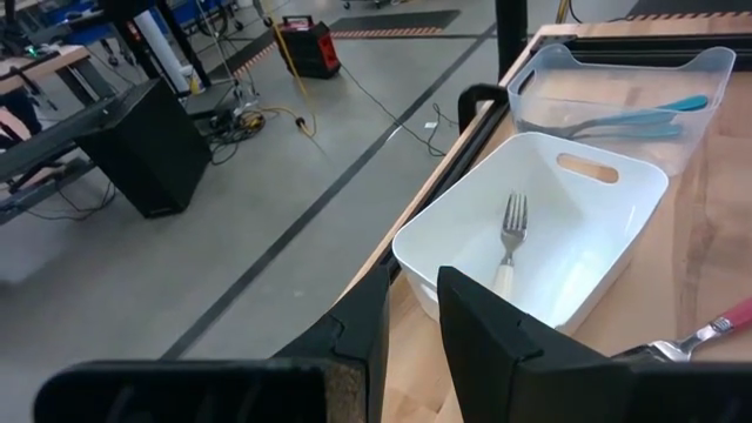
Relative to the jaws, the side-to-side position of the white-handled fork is 0.127 m to the right.
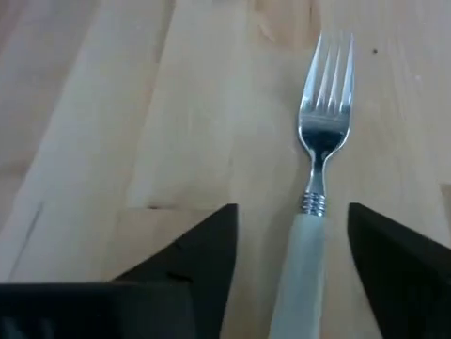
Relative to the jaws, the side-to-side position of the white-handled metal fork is 0.015 m to the right.
